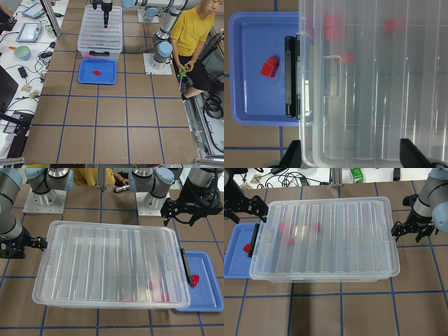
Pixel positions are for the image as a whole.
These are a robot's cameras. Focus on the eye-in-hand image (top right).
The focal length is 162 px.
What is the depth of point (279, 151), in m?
0.518
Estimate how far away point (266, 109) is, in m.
0.506
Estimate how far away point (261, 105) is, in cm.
50.5
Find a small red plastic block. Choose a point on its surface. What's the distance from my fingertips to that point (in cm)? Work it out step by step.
Where the fingertips would meet: at (349, 142), depth ≈ 16.0 cm
Small red plastic block: at (269, 67), depth ≈ 46.5 cm
Forward = object depth - fingertip depth = 46.5 - 16.0 = 30.5 cm
Right of the fingertips ≈ -20.4 cm
Down from the fingertips ≈ -10.6 cm
Total distance = √(forward² + right² + down²) = √(30.5² + (-20.4)² + (-10.6)²) = 38.2 cm
